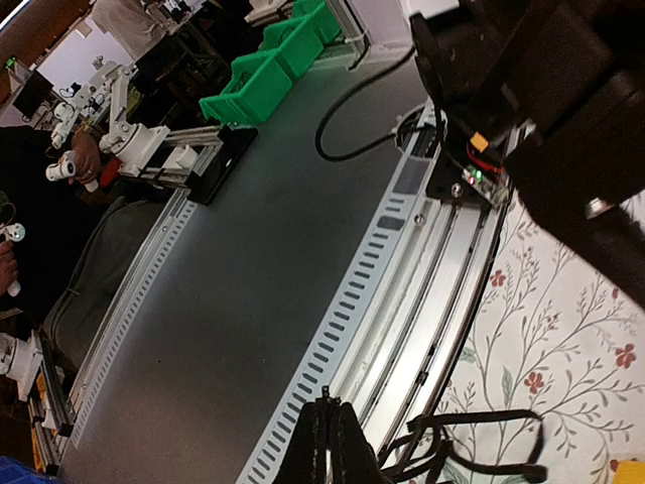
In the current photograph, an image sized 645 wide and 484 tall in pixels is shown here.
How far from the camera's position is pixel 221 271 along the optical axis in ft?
1.450

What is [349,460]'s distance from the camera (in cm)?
6.4

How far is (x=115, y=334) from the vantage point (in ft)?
1.679

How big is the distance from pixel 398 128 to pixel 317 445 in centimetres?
39.5

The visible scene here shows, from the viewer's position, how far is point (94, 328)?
63.4 centimetres

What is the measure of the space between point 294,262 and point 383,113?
0.766 feet

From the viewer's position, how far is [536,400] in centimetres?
20.2

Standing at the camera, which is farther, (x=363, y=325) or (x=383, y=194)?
(x=383, y=194)

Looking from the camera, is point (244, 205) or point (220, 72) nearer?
point (244, 205)

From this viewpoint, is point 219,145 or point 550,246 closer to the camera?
point 550,246

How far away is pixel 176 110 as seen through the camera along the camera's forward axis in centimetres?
279.9

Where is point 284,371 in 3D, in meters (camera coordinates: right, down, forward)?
(-0.039, 0.130, 0.321)

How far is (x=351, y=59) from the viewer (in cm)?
55.7

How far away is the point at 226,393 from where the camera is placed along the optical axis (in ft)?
1.117

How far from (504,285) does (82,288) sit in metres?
0.857

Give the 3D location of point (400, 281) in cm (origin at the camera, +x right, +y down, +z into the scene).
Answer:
(7.1, 3.8, 30.9)

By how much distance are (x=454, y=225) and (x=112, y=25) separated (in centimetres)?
290.2

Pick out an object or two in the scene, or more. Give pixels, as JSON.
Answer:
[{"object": "black cable", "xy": [474, 444]}]
